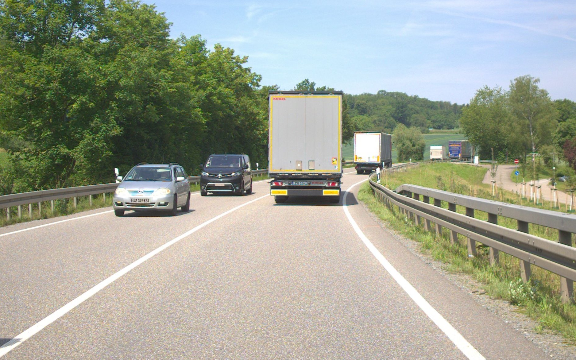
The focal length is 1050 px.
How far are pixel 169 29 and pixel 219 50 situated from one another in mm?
12952

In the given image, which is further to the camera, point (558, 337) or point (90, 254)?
point (90, 254)

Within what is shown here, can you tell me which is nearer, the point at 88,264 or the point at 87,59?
the point at 88,264

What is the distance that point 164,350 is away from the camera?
8.55m

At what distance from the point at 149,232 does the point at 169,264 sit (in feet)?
24.2

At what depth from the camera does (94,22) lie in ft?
176

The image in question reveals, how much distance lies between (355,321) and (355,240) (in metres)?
10.5

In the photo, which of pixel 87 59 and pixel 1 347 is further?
pixel 87 59

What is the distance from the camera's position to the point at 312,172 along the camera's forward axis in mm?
35601

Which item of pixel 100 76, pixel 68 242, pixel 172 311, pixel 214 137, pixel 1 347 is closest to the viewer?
pixel 1 347

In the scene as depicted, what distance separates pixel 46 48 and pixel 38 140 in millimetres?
4729

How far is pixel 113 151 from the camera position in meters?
51.8

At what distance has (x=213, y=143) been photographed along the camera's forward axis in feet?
258

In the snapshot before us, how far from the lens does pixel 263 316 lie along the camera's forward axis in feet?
34.8

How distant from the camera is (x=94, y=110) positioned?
5363cm

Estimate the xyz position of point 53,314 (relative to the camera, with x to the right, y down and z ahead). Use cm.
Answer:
(-235, 134, 1055)

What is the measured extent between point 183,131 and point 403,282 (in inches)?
2260

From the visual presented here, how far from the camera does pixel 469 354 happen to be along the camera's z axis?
8557 millimetres

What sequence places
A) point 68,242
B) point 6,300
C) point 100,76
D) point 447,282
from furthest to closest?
1. point 100,76
2. point 68,242
3. point 447,282
4. point 6,300

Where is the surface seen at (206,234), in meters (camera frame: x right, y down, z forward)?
(-1.71, 1.15, 22.23)

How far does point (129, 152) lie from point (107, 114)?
696 cm

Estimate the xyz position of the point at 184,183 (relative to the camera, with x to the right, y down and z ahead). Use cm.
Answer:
(-297, 9, 3032)

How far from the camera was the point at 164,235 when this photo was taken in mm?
22022
